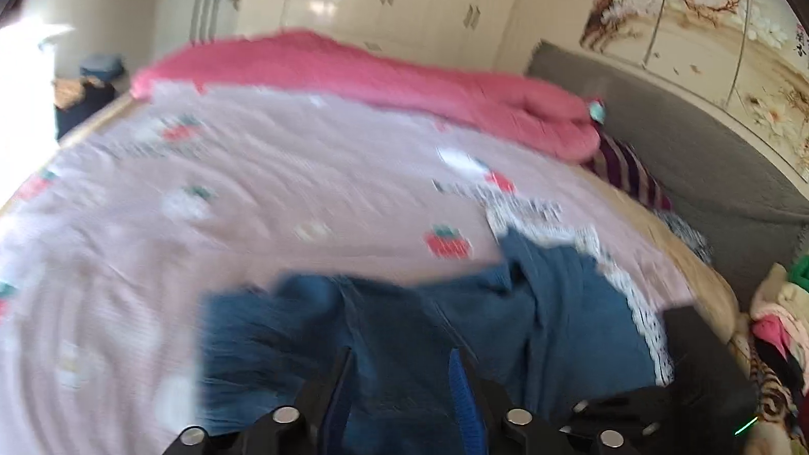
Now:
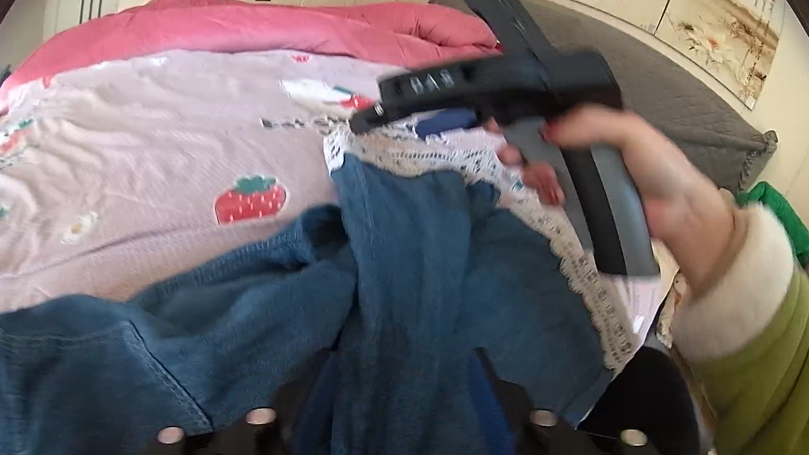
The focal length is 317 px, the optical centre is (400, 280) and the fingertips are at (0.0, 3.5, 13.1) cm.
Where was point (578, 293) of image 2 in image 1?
[642, 335]
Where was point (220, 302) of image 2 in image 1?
[466, 304]
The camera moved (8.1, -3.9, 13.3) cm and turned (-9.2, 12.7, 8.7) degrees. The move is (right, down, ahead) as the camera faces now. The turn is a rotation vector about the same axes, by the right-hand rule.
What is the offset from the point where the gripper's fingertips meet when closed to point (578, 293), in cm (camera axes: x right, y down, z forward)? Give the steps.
In image 1: (642, 335)
Lens distortion: too large to triangulate
Depth: about 25.1 cm
Right of the camera: about 15.9 cm
Down from the camera: about 1.2 cm
From the fingertips = (right, down, depth) - fingertips = (15.9, 1.2, 25.1) - (0.0, 3.5, 13.1) = (15.9, -2.3, 12.0) cm
If I closed now, would that point be between the fingertips? no
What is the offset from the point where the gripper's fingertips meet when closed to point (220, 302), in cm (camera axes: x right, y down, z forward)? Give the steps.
In image 1: (466, 304)
Lens distortion: too large to triangulate
Depth: about 13.0 cm
Right of the camera: about -8.4 cm
Down from the camera: about 1.0 cm
From the fingertips = (right, down, depth) - fingertips = (-8.4, 1.0, 13.0) - (0.0, 3.5, 13.1) = (-8.4, -2.5, -0.1) cm
If I closed now, would that point be between the fingertips? no
